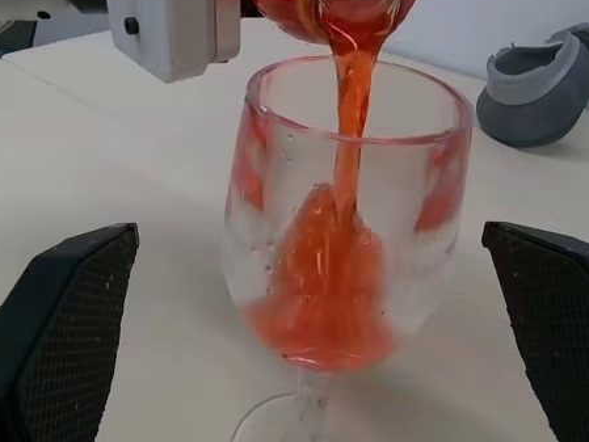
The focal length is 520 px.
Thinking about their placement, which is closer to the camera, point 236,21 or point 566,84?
point 236,21

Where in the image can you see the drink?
(348, 131)

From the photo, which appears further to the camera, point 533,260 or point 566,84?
point 566,84

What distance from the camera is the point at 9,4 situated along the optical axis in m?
0.196

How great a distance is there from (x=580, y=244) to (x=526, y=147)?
0.445m

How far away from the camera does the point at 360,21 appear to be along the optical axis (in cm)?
14.2

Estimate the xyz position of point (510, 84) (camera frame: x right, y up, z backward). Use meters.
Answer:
(0.193, 0.122, -0.468)

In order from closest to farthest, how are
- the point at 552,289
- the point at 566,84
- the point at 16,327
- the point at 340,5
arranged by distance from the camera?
1. the point at 16,327
2. the point at 552,289
3. the point at 340,5
4. the point at 566,84

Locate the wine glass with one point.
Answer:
(343, 268)

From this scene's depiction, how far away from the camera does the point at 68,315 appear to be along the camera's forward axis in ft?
0.222

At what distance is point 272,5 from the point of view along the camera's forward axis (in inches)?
5.91

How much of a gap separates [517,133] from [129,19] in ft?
1.330

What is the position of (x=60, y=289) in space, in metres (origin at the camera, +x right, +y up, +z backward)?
(-0.031, -0.009, -0.067)

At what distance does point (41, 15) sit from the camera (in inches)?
8.14

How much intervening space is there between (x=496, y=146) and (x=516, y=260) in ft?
1.449

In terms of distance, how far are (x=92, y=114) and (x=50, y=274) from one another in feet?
1.592

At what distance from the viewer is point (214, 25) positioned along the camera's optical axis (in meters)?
0.162

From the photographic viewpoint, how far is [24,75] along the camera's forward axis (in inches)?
22.94

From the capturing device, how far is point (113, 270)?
0.288 ft
